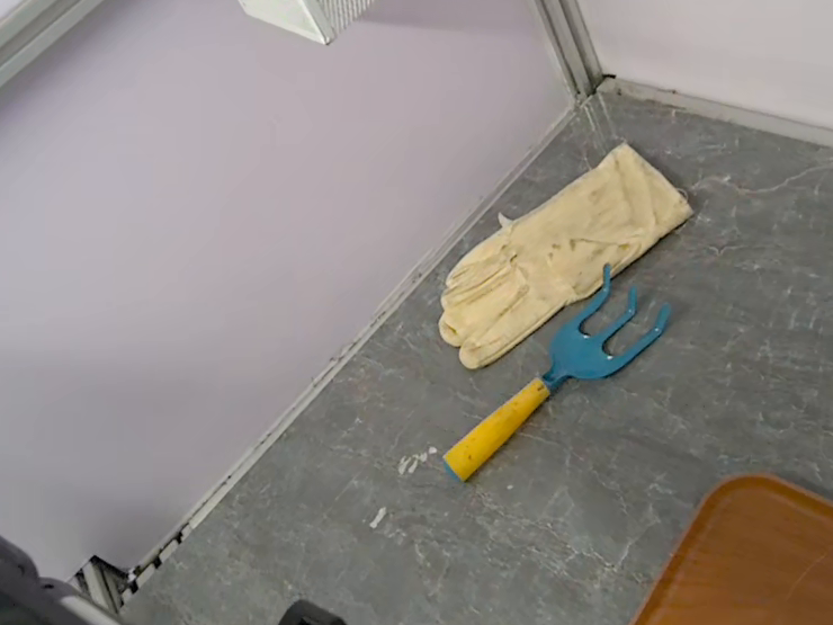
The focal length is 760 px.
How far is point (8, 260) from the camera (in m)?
0.603
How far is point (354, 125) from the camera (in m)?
0.743
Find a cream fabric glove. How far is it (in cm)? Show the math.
Pixel: (535, 265)
Opposite edges: (440, 330), (661, 176)
Size in pixels = sqrt((661 - 440)**2 + (330 - 176)**2) = 269 px
Actual size ~ 24.2 cm
Distance = focal length * actual size / size in pixels = 760 * 24.2 / 269 = 68.4 cm
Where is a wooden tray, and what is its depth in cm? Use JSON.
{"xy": [790, 594], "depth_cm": 45.4}
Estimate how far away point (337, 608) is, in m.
0.596
